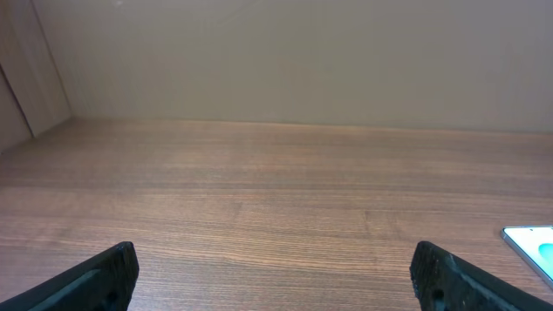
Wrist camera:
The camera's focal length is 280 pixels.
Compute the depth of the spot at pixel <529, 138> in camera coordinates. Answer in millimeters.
570 millimeters
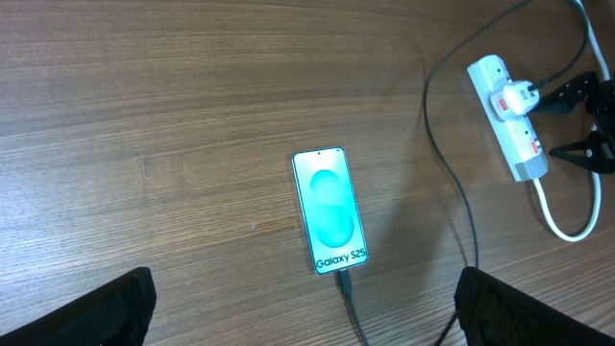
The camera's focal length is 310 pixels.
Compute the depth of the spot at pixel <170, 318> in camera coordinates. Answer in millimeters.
310 millimeters
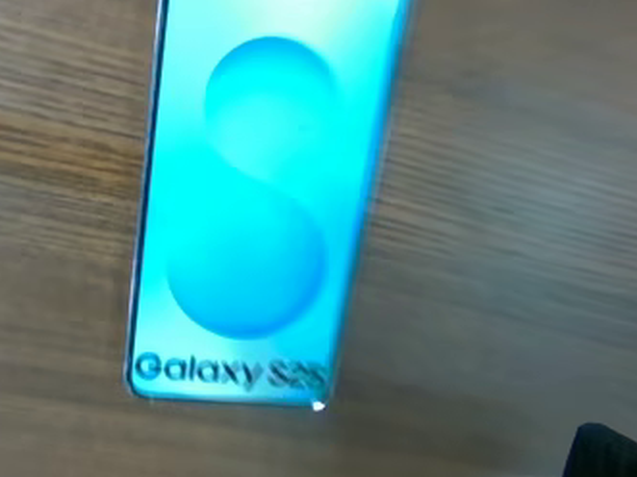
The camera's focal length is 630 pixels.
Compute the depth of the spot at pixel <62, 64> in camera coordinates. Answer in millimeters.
175 millimeters
